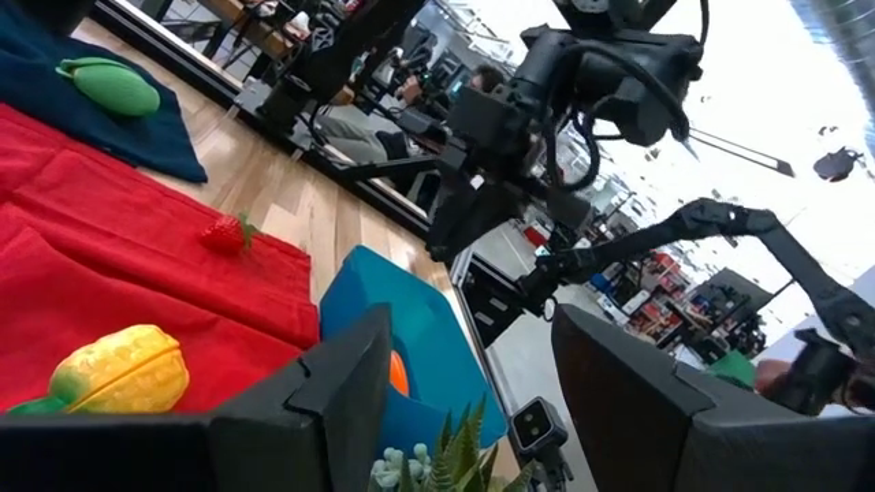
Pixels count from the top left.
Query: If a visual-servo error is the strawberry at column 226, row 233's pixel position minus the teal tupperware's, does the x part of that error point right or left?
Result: left
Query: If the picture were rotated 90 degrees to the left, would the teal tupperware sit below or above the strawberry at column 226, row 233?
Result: above
